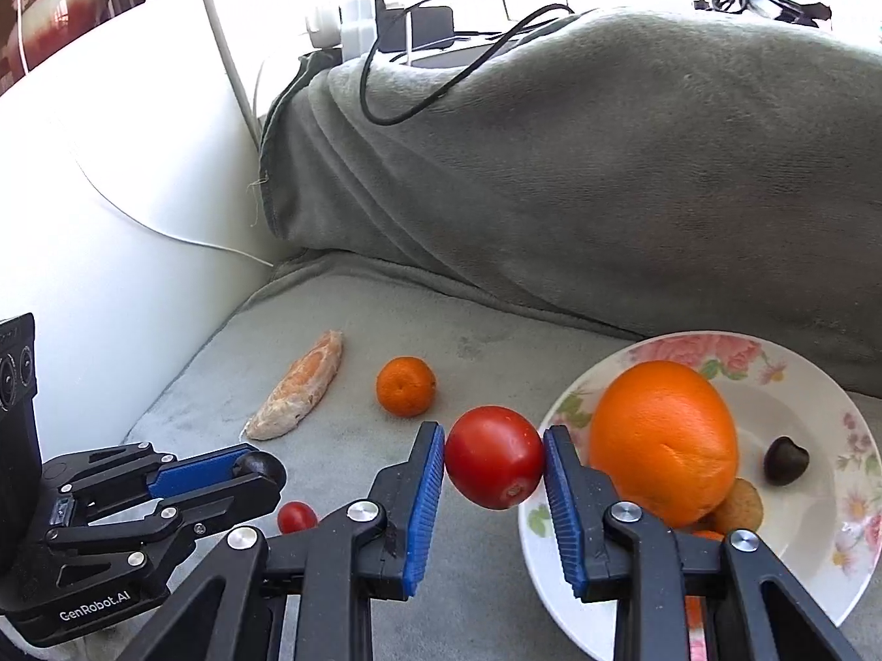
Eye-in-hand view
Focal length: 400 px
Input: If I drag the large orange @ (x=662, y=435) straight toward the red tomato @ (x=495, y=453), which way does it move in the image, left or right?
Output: left
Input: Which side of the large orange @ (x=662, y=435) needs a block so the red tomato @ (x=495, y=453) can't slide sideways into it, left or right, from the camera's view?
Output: left
